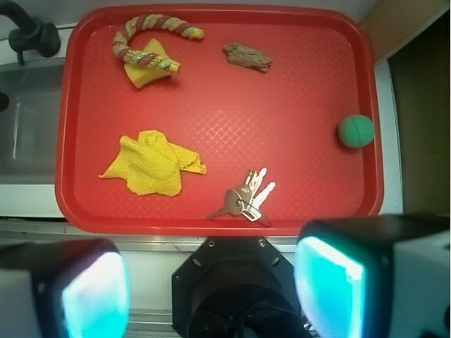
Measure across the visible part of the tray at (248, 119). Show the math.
True size ≈ 39.9 cm
Opposite edges: (60, 120), (378, 120)
Size in the image = 378 - 60 = 318 px
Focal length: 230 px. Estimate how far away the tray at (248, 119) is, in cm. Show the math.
Depth = focal length × true size / size in the image = 230 × 39.9 / 318 = 28.9 cm
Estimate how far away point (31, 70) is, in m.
0.30
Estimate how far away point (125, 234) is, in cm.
27.1
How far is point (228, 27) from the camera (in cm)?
30.2
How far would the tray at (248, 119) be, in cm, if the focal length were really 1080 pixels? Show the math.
Depth = focal length × true size / size in the image = 1080 × 39.9 / 318 = 135.5 cm
